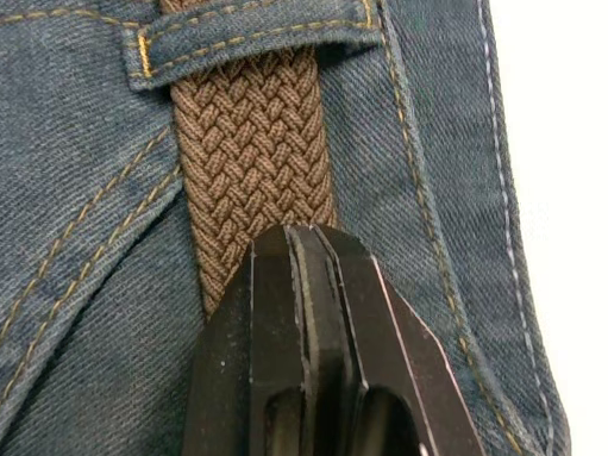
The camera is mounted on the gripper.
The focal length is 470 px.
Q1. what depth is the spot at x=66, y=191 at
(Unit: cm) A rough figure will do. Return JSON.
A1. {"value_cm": 8}

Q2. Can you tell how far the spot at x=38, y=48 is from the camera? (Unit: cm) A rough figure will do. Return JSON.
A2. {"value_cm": 8}

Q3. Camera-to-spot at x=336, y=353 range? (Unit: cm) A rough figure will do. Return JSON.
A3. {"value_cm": 6}

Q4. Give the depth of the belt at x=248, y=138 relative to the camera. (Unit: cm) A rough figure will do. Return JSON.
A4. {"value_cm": 9}

